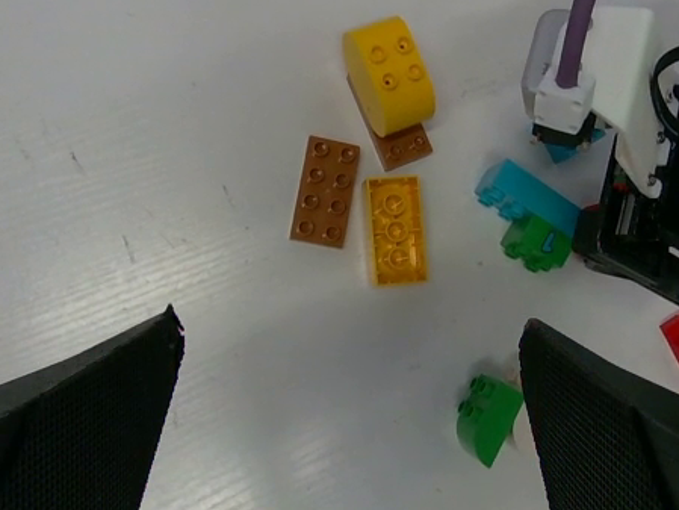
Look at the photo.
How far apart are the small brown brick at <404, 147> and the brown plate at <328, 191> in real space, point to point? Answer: 54 mm
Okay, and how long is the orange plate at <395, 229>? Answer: 65 mm
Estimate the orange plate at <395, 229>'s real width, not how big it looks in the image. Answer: 34 mm
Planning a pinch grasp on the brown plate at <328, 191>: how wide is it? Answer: 31 mm
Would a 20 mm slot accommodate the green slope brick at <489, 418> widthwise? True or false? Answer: false
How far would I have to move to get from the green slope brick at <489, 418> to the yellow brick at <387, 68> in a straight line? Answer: 205 mm
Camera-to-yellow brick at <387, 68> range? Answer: 324 mm
